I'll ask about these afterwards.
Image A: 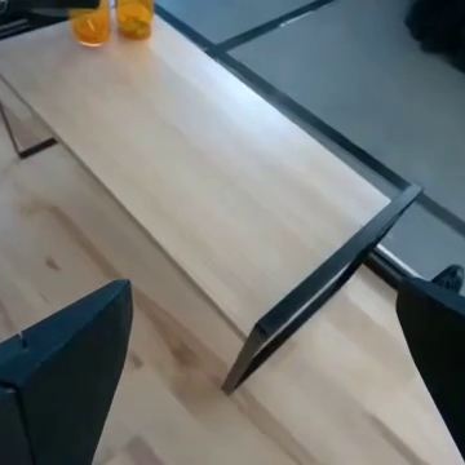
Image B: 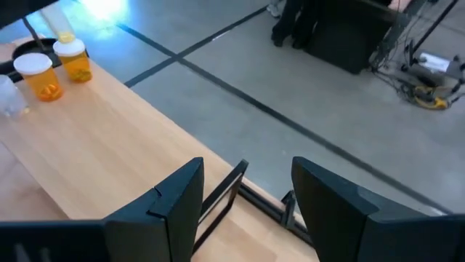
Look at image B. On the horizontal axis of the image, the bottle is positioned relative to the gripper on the left.
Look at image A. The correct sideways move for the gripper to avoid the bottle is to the right.
